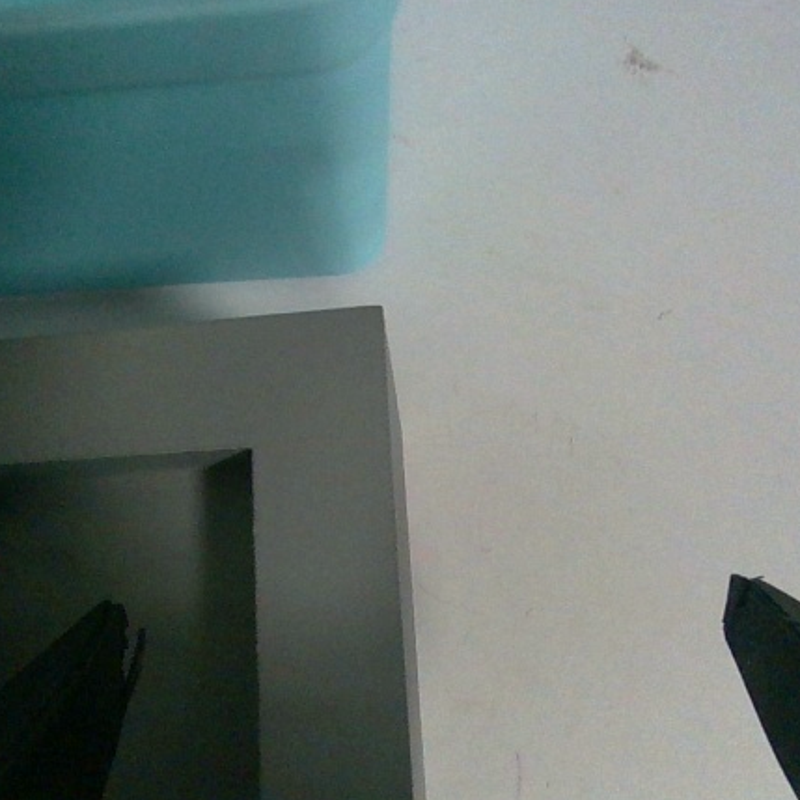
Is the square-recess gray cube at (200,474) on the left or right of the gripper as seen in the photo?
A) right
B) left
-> B
